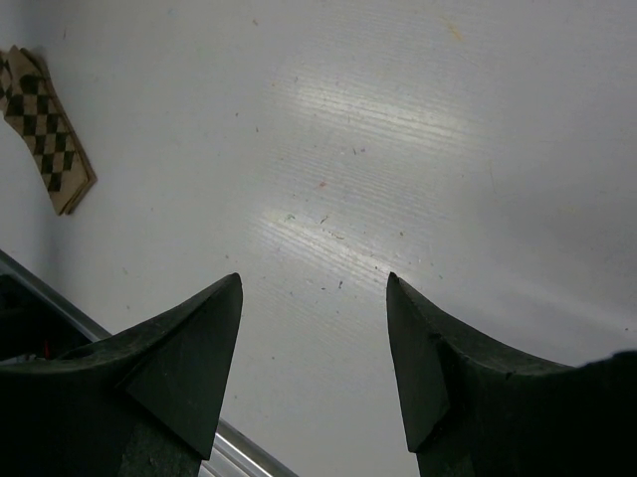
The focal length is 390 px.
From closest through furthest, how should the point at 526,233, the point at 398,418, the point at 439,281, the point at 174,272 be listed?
the point at 526,233 → the point at 439,281 → the point at 398,418 → the point at 174,272

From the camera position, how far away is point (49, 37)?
46.0 centimetres

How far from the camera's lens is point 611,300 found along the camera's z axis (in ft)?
0.733

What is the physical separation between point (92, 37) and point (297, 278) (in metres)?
0.358

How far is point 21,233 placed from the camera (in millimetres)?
531

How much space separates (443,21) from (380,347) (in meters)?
0.231

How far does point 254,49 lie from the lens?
1.066ft

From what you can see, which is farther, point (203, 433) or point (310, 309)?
point (310, 309)

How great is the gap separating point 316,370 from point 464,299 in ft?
0.448

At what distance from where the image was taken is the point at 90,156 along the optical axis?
0.443m

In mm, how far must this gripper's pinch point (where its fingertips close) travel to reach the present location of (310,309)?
177

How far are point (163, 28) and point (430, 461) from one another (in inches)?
16.54

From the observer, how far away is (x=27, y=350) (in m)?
0.484

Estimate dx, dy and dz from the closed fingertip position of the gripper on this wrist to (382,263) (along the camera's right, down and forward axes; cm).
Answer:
(4.6, 0.2, 13.9)

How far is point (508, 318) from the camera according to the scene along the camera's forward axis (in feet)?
0.823

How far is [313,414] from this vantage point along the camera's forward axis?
12.95 inches

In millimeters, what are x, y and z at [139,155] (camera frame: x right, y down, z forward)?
(-194, -84, 403)

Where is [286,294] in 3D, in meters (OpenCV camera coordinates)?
(-0.034, 0.049, 0.331)

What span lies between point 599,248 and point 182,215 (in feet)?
1.110

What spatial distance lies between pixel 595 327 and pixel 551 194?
83 mm

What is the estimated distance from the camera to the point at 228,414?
14.77 inches

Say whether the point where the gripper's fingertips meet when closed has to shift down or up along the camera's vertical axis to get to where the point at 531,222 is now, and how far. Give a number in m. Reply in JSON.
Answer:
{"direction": "up", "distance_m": 0.027}

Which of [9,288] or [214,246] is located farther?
[9,288]

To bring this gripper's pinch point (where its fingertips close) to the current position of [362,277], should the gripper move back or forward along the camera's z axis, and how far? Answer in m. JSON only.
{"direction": "forward", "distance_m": 0.147}

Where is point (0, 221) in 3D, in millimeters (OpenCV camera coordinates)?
(-468, -22, 556)

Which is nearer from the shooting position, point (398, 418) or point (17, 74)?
point (398, 418)

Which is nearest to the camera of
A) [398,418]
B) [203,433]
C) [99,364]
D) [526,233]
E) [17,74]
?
[99,364]
